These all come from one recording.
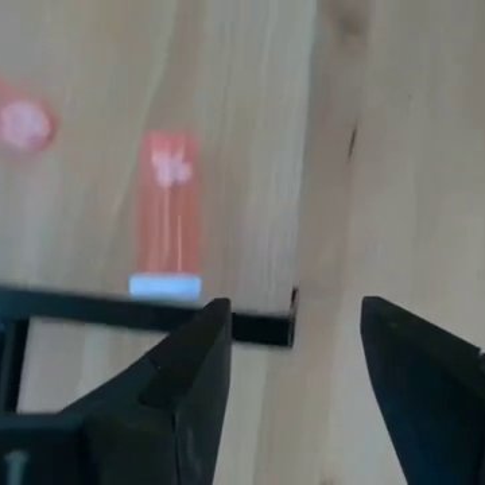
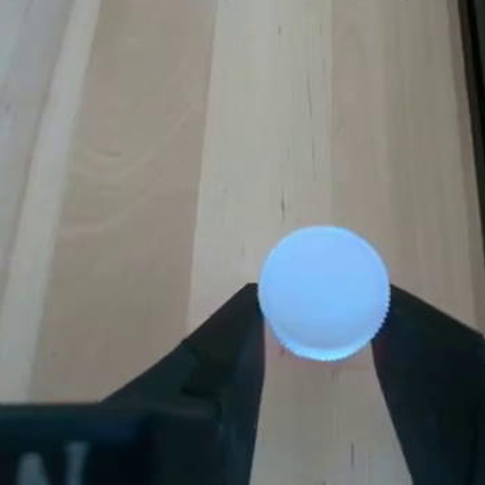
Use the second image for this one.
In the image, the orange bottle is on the right.
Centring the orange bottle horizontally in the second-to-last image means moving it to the right.
